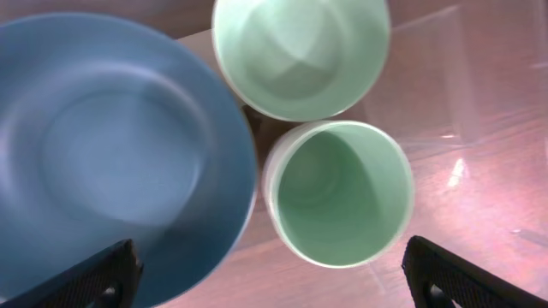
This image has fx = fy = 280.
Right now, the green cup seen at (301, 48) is 19.2 cm from the gripper tips.
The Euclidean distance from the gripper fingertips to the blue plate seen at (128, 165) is 18.3 cm.
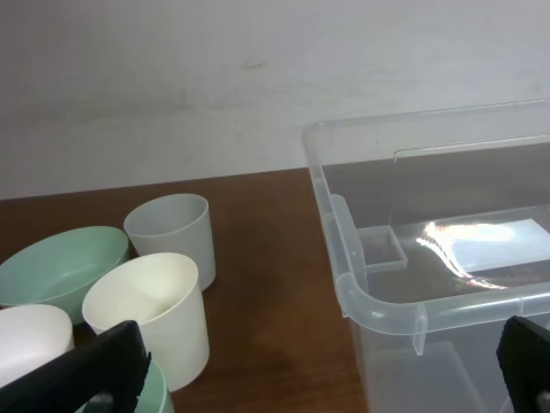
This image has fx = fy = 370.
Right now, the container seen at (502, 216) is 41.2 cm from the gripper tips.
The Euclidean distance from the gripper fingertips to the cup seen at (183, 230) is 26.2 cm.
